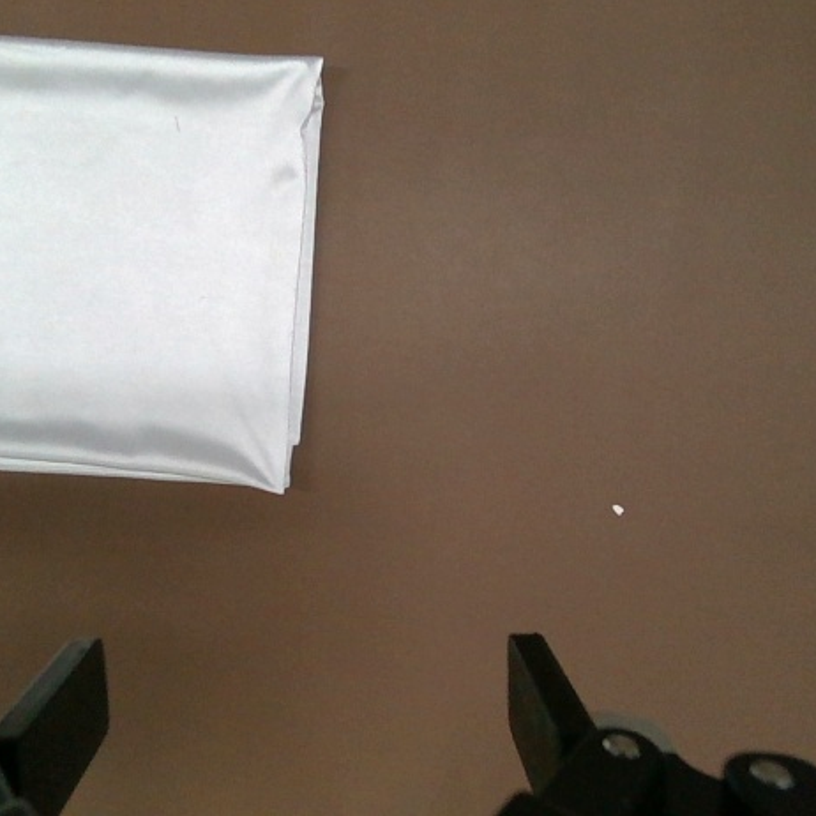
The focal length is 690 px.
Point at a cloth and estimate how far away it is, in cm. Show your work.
Position in the image: (50, 241)
Endpoints: (25, 469), (56, 41)
Size in pixels = sqrt((56 - 25)^2 + (469 - 41)^2) = 429 px
Physical size: about 35.0 cm
Distance = focal length * physical size / size in pixels = 690 * 35.0 / 429 = 56.3 cm
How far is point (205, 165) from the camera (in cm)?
55.3
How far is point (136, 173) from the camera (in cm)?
55.4
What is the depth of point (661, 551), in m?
0.60
